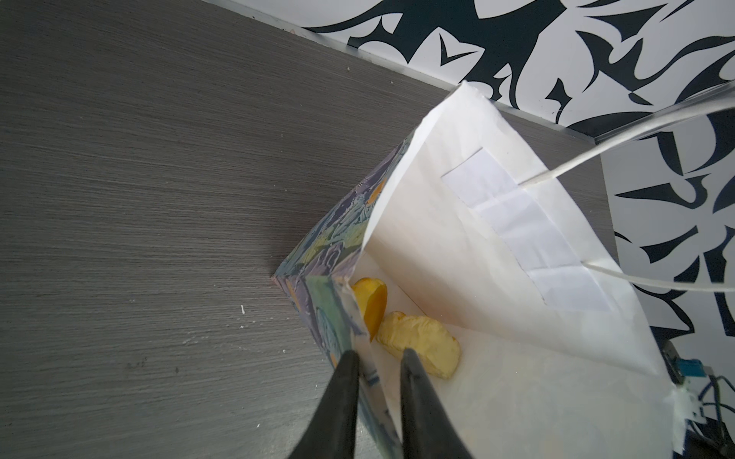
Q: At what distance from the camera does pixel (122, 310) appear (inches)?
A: about 9.8 inches
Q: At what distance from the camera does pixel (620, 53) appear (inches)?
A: about 17.5 inches
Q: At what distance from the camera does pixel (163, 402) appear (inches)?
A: about 9.8 inches
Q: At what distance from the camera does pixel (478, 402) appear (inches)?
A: about 8.6 inches
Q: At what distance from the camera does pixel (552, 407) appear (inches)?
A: about 7.2 inches
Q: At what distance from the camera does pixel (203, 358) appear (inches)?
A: about 10.5 inches
